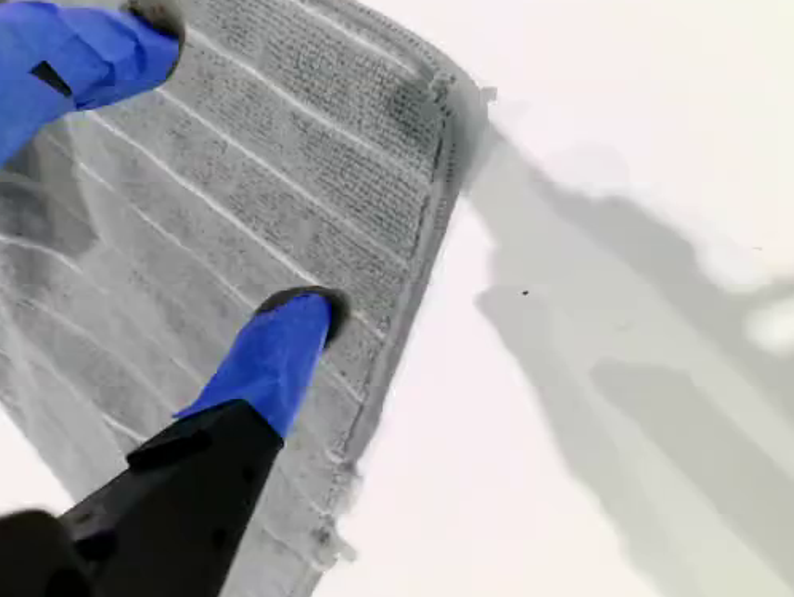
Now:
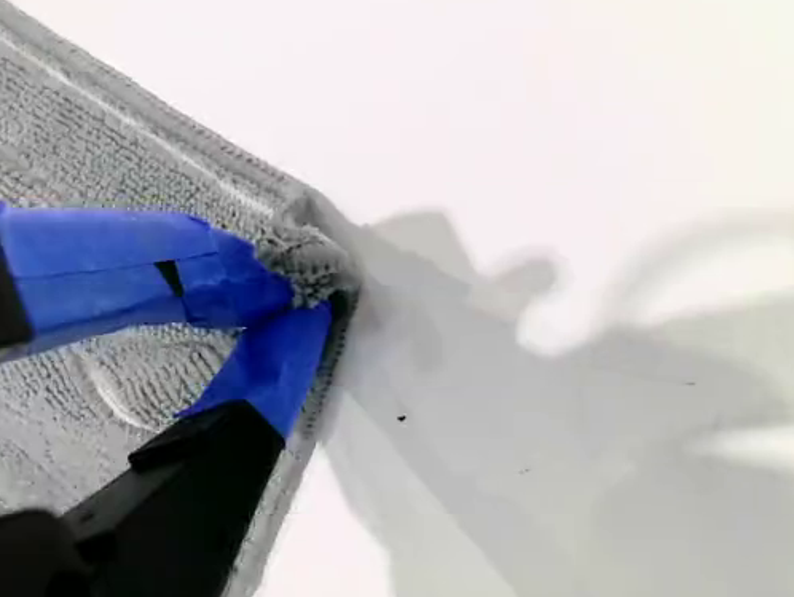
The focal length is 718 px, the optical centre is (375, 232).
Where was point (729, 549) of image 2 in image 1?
out of view
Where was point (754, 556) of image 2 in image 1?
out of view
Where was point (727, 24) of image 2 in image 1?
out of view
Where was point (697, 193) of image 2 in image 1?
out of view
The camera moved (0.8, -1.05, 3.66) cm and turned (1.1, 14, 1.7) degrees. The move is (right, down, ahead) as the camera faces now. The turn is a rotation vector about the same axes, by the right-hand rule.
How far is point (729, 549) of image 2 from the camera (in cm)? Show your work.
Same point in image 1: out of view, so can't triangulate
Estimated depth: about 12.0 cm
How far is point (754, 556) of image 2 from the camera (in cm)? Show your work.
Same point in image 1: out of view, so can't triangulate
Estimated depth: about 11.8 cm
